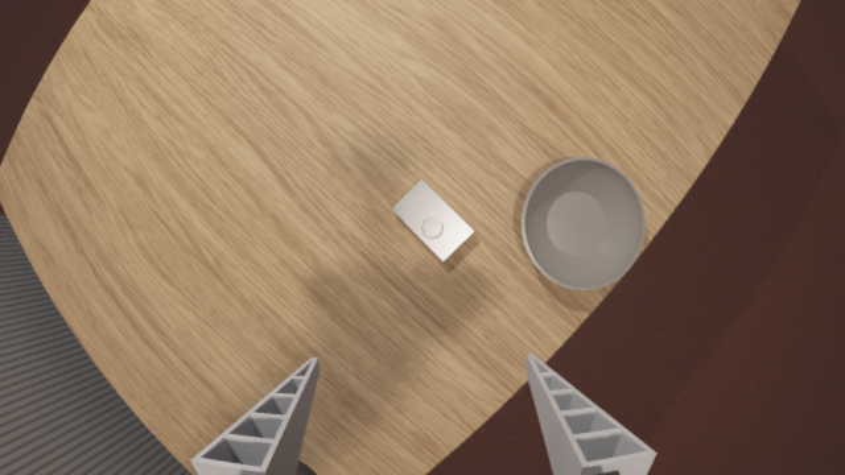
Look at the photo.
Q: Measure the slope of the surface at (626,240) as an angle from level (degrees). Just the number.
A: 48
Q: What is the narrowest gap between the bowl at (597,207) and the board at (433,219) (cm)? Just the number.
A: 4.3
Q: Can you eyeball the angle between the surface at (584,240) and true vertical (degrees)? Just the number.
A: 90
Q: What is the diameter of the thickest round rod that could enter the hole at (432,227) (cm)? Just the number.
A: 1.9
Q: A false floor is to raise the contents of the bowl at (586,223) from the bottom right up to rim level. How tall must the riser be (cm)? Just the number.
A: 2.8
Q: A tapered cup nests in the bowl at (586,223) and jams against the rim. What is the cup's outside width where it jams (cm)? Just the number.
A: 11.0
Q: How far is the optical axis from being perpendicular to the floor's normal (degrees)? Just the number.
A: 85
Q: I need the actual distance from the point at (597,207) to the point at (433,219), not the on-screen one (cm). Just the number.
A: 15.4
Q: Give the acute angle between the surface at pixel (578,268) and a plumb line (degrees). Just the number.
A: 47
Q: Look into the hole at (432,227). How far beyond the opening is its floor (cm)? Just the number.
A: 1.0
